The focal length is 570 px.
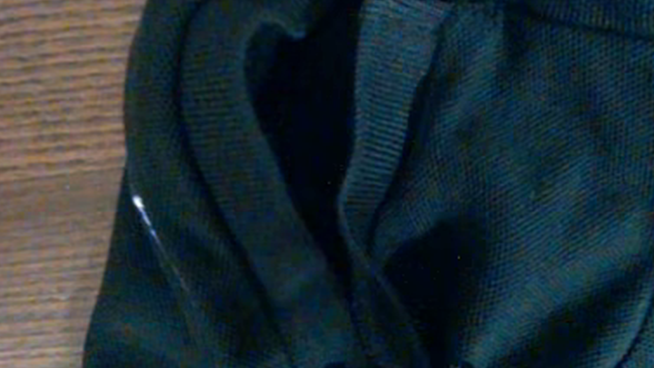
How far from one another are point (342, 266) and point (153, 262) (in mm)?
42

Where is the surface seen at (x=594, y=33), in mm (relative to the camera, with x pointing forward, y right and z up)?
(104, 52, 29)

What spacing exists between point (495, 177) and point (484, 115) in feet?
0.04

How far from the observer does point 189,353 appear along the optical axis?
12.6cm

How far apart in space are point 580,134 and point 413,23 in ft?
0.13

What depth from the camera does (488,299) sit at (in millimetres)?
109

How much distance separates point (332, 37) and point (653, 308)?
8.6 centimetres

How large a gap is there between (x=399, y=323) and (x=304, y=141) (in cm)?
4.2

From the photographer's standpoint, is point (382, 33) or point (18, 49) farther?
point (18, 49)

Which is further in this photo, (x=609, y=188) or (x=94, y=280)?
(x=94, y=280)

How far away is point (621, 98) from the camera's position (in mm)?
104

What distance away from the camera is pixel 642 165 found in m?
0.10

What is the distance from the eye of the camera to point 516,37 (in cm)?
10.9

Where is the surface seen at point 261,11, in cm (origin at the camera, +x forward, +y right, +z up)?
(11.0, -1.2, 3.3)

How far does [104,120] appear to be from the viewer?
0.440 feet

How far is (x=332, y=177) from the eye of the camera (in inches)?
4.57

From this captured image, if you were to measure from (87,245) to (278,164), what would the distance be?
55mm

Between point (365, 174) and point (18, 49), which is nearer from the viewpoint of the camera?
point (365, 174)

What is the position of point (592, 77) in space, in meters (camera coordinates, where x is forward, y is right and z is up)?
(0.106, 0.052, 0.021)

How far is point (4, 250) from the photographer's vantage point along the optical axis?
0.14 m

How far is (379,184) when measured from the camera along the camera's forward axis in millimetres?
116
